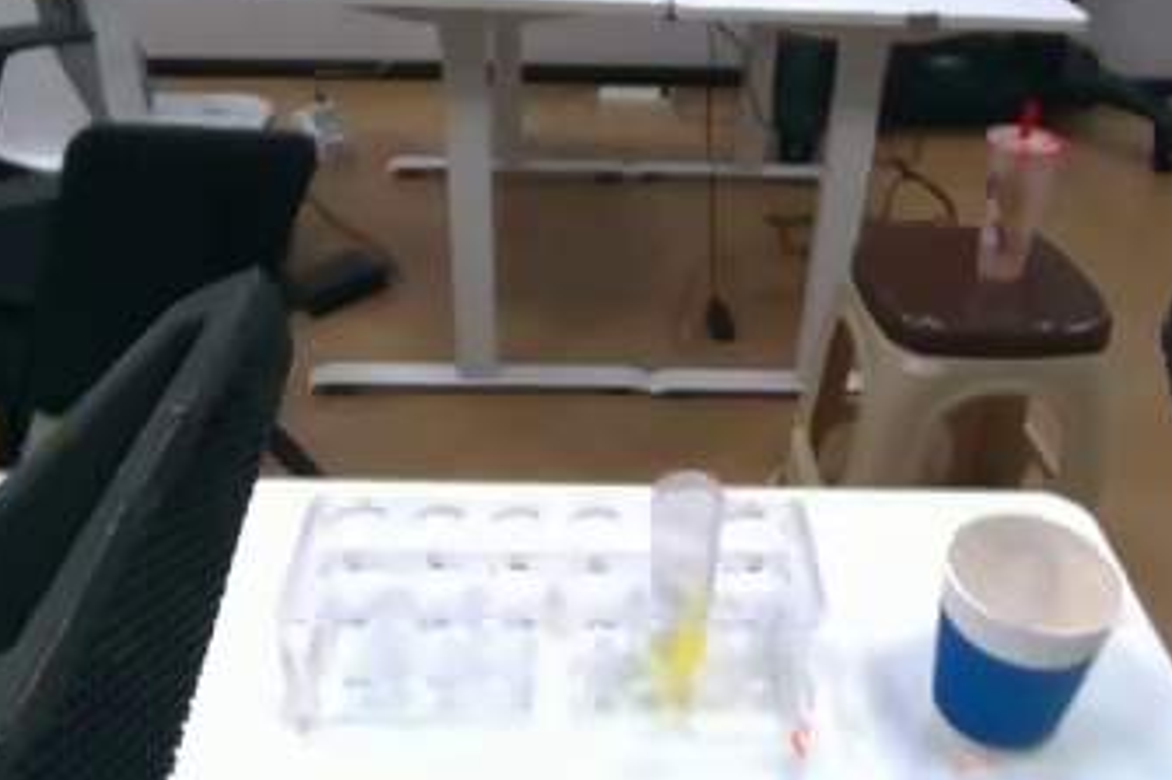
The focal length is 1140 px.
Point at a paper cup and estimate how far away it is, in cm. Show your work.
Position in the image: (1037, 585)
Opposite edges: (1015, 746), (1041, 520)
Apparent size = √((1041 − 1015)² + (746 − 520)²) = 227 px
Actual size ≈ 10.0 cm
Distance from the camera = focal length × actual size ÷ apparent size = 1140 × 10.0 ÷ 227 = 50.2 cm
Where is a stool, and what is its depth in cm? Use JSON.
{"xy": [974, 348], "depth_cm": 132.9}
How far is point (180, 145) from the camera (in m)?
1.101
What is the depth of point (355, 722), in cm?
51.7
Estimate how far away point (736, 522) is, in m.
0.546
